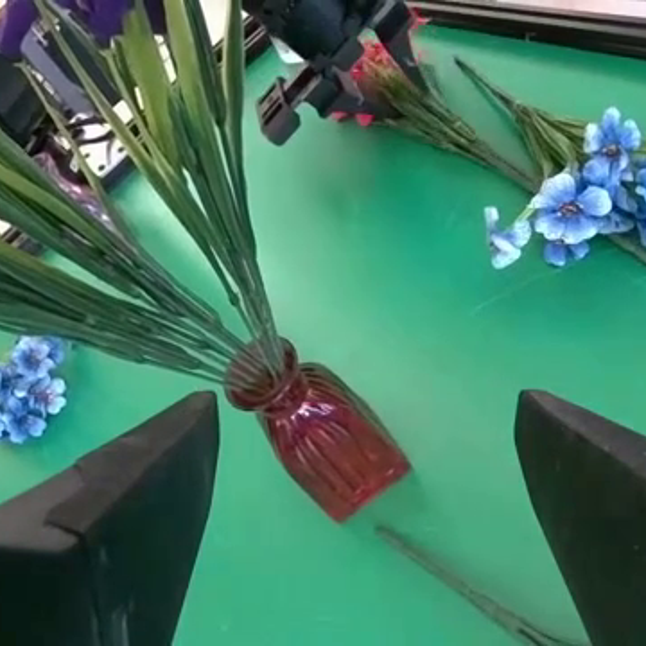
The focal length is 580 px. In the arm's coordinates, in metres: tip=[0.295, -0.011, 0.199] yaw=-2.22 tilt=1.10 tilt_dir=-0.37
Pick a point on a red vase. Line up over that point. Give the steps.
Red vase: at (322, 442)
Spot straight below the gripper: (561, 620)
Gap right in the picture ≈ -0.081 m
Gap up in the picture ≈ 0.074 m
Picture right, in the arm's axes = (cos(yaw), sin(yaw)) = (cos(-2.22), sin(-2.22)) = (-0.605, -0.797)
Picture up, in the arm's axes = (-sin(yaw), cos(yaw)) = (0.797, -0.605)
Move = gap right × picture right + gap up × picture up = -0.081 × (-0.605, -0.797) + 0.074 × (0.797, -0.605) = (0.108, 0.020) m
Target = tip + move = (0.295, -0.011) + (0.108, 0.020) = (0.403, 0.009) m
Length of the move = √(0.108² + 0.020²) = 0.110 m
Lined up to begin with (within 0.02 m)? 0.110 ≥ 0.02, so no
